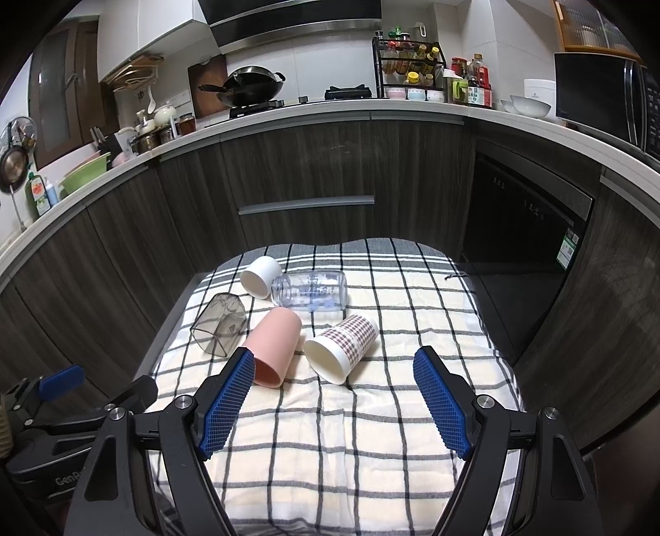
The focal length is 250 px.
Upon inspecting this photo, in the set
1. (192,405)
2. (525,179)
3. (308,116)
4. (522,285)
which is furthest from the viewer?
(308,116)

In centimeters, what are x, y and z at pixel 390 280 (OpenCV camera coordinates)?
(11.2, -0.6, 49.5)

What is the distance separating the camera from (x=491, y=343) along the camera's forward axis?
0.351 meters

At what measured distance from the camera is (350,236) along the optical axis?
43.53 inches

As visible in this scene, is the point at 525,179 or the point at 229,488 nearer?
the point at 229,488

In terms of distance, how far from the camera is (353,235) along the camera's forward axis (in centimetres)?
110.2

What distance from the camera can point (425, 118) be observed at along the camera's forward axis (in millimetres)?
746

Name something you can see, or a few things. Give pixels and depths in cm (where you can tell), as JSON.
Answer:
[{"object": "pink cup", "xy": [274, 345], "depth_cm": 32.3}, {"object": "plaid paper cup", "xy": [342, 345], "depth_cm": 31.3}, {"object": "white cup", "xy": [260, 275], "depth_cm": 45.2}, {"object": "clear jar", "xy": [312, 290]}, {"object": "smoky square glass", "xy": [218, 323]}]

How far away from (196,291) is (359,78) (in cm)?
136.5

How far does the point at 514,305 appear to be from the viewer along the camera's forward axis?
0.635 meters

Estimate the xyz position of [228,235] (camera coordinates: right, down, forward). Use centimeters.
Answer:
(-50.9, -23.5, 113.8)

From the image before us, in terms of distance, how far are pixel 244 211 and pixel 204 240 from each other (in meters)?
0.299

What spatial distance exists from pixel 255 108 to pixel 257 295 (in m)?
0.964

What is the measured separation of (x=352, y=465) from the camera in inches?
9.52

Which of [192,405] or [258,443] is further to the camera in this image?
[258,443]

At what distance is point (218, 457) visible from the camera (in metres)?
0.249

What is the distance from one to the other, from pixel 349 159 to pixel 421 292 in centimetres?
66.0

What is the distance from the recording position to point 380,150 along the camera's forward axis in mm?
853
